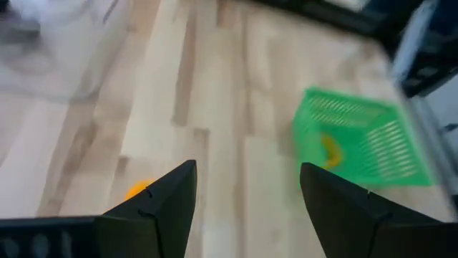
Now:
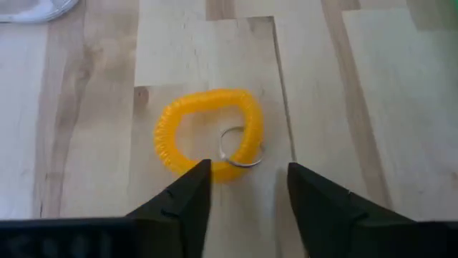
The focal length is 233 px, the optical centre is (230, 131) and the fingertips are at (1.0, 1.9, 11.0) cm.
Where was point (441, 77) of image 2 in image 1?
[283, 181]
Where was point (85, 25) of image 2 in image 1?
[95, 109]
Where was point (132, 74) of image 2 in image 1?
[119, 147]
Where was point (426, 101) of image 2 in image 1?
[274, 193]
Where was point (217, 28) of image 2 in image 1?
[175, 131]
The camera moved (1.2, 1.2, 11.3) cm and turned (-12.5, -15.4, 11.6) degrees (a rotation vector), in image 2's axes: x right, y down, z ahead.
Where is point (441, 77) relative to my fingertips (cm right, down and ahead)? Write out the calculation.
Same point in image 1: (283, 181)
Lens distortion: small
With the camera's turn undone = (283, 181) rotated by (12.5, 15.4, -11.6) degrees = (358, 113)
Shift in x = 358 − 441 = -83 px
Pixels from centre = 358 − 230 = 128 px
Depth = (focal length × move right − pixels from centre × move ahead) / shift = (233 × 1.2 − 128 × 11.3) / (-83) = (279.6 − 1446.4) / (-83) = -1166.8 / (-83) = 14.1 cm
Right of the camera = (x − centre x) × depth / focal length = (441 − 230) × 14.1 / 233 = 12.8 cm
Down from the camera = (y − centre y) × depth / focal length = (77 − 131) × 14.1 / 233 = -3.3 cm
Offset = (right, down, depth) − fingertips = (12.8, -3.3, 14.1) − (1.0, 1.9, 11.0) = (11.8, -5.2, 3.1) cm
Between the fingers? no
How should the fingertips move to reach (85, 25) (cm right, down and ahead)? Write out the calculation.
Same point in image 1: (95, 109)
Lens distortion: small
With the camera's turn undone = (95, 109) rotated by (12.5, 15.4, -11.6) degrees = (160, 81)
Shift in x = 160 − 85 = 75 px
Pixels from centre = 160 − 230 = -70 px
Depth = (focal length × move right − pixels from centre × move ahead) / shift = (233 × 1.2 − (-70) × 11.3) / 75 = (279.6 − (-791)) / 75 = 1070.6 / 75 = 14.3 cm
Right of the camera ≈ -9.1 cm
Down from the camera ≈ -6.6 cm
Offset = (right, down, depth) − fingertips = (-9.1, -6.6, 14.3) − (1.0, 1.9, 11.0) = (-10.1, -8.5, 3.3) cm
Between the fingers? no
